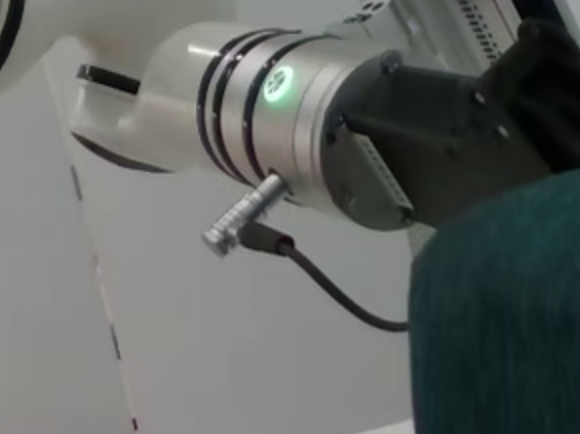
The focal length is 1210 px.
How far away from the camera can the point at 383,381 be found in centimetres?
161.8

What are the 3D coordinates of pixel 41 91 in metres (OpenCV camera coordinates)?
(-0.303, -0.154, 1.527)

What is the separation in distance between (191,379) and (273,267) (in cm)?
18.2

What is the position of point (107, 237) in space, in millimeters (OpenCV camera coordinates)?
(-230, 26, 1552)

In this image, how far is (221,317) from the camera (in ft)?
5.20

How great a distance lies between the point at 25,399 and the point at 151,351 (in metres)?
0.17

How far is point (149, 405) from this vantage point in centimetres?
158.5

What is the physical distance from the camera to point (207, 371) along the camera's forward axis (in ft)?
5.22

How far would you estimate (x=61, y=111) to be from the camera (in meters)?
1.53

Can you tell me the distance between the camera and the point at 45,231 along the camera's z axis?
1.54 meters

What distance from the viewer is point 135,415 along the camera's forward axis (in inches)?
62.21

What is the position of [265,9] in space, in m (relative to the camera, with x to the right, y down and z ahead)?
(-0.030, -0.254, 1.497)

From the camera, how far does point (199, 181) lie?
155.4 cm

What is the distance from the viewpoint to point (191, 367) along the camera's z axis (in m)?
1.59
